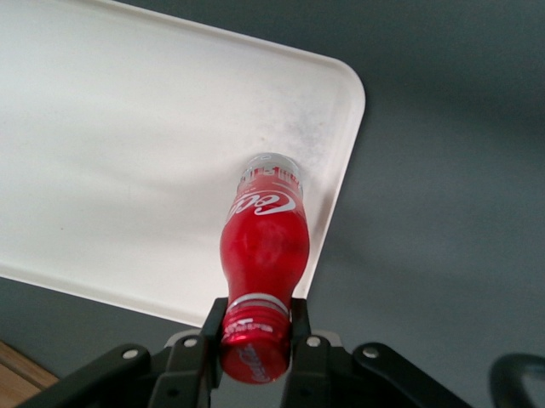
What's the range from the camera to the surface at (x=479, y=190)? 11.3 in
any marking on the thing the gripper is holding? Yes, it has white cursive lettering on its side.
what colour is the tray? Off-white
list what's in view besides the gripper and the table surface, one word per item Bottle, tray
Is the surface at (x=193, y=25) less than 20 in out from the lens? yes
